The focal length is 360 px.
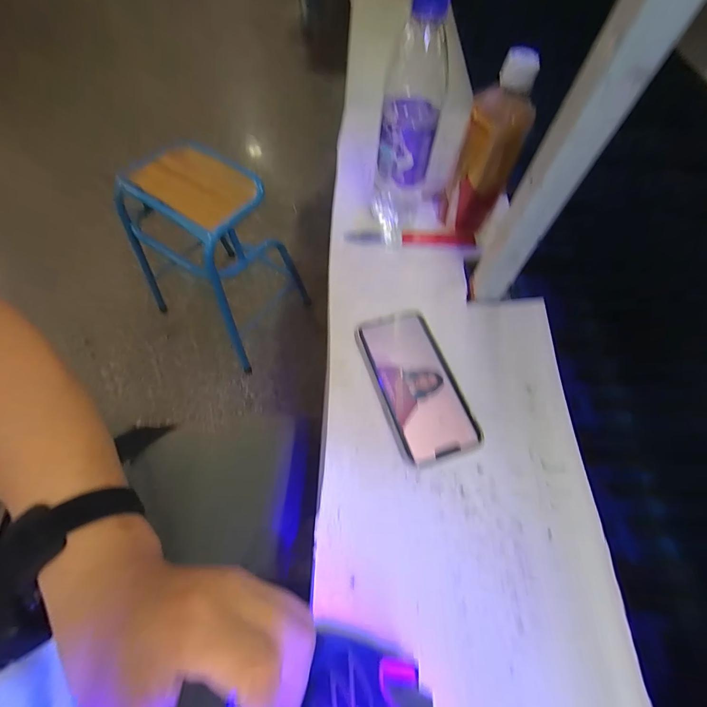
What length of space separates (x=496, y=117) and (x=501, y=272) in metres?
0.152

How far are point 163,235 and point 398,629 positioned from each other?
1.100m

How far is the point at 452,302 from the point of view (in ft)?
1.397

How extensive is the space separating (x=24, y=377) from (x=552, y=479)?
1.443ft

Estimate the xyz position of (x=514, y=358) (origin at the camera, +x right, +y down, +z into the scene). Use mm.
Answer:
(174, 6, 391)

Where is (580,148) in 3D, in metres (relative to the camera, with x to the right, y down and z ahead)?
(0.169, -0.153, 0.270)

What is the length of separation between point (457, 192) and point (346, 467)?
1.136 feet

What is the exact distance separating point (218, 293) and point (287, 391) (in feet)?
1.202

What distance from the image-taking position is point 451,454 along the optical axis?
343mm

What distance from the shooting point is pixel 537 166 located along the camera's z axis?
11.91 inches

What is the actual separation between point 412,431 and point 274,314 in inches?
36.27

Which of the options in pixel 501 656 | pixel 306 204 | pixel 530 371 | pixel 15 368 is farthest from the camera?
pixel 306 204

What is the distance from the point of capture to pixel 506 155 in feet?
1.335

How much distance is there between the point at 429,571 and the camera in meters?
0.303

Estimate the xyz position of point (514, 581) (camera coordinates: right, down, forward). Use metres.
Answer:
(0.135, 0.192, 0.305)

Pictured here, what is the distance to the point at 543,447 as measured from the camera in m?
0.351

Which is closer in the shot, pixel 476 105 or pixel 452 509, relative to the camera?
pixel 452 509

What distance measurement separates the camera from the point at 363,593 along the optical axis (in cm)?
29.4

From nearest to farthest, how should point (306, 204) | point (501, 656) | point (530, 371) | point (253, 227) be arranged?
point (501, 656) < point (530, 371) < point (253, 227) < point (306, 204)

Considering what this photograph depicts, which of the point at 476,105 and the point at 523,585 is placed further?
the point at 476,105

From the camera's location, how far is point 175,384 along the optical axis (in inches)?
46.04

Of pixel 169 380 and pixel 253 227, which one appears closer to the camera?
pixel 169 380

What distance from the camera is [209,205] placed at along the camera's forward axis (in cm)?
90.4
